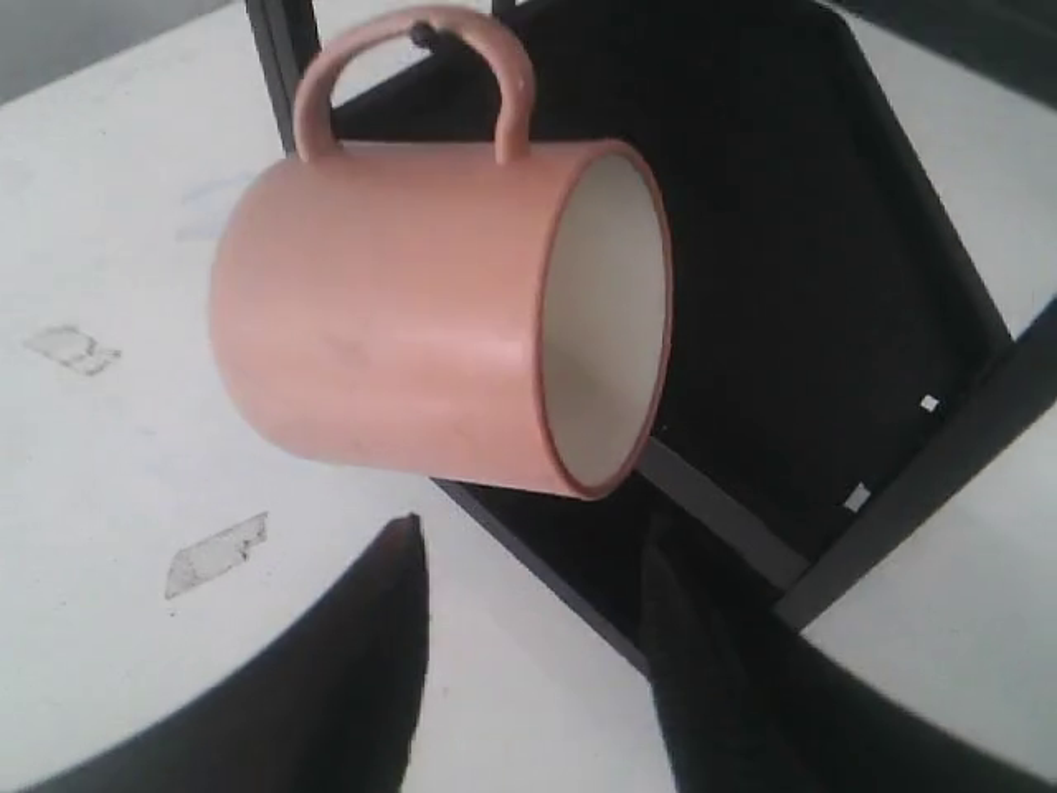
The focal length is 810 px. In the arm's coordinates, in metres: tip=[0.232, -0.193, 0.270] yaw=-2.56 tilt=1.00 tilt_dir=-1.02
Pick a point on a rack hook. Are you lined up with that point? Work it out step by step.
Rack hook: at (426, 28)
Going straight down, the gripper lands: below the picture
Error right in the picture ≈ -0.022 m
Error up in the picture ≈ 0.101 m
Picture right, in the arm's axes = (cos(yaw), sin(yaw)) = (cos(-2.56), sin(-2.56)) = (-0.836, -0.549)
Picture up, in the arm's axes = (-sin(yaw), cos(yaw)) = (0.549, -0.836)
Move = error right * picture right + error up * picture up = -0.022 * (-0.836, -0.549) + 0.101 * (0.549, -0.836) = (0.074, -0.072) m
Goal = tip + move = (0.232, -0.193) + (0.074, -0.072) = (0.306, -0.265) m
Length of the move = sqrt(0.074^2 + (-0.072)^2) = 0.103 m
Lined up (within 0.02 m)? 0.103 >= 0.02, so no
